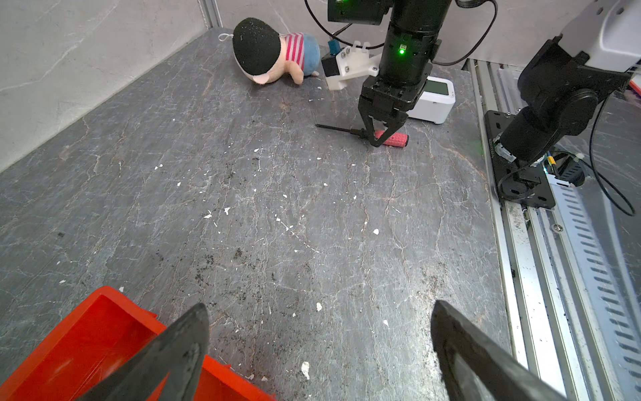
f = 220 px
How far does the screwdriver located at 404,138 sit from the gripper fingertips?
33.4 centimetres
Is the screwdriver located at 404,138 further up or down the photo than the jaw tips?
up
